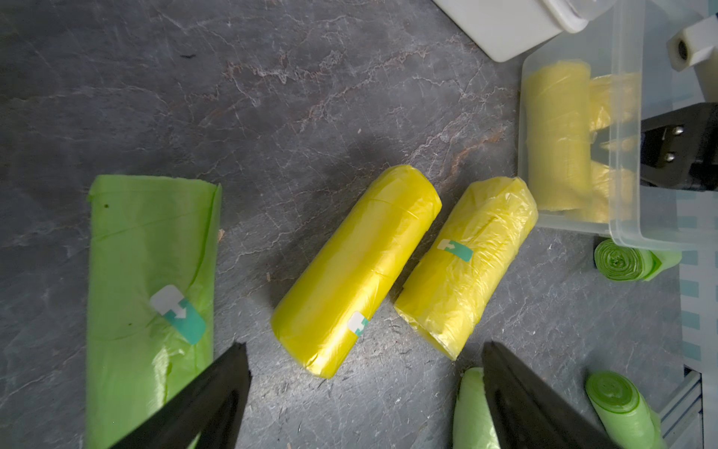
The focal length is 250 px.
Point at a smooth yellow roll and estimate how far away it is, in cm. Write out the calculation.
Location: (355, 268)
Opposite edges: (294, 358), (418, 170)
Apparent size = √((418 - 294)² + (358 - 170)²) = 225 px
Actual size ≈ 12.8 cm
Distance from the camera = focal length · actual size / apparent size = 250 · 12.8 / 225 = 14.2 cm
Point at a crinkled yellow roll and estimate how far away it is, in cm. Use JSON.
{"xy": [466, 265], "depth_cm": 18.2}
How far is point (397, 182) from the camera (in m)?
0.17
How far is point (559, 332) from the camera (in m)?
0.30
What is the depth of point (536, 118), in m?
0.25
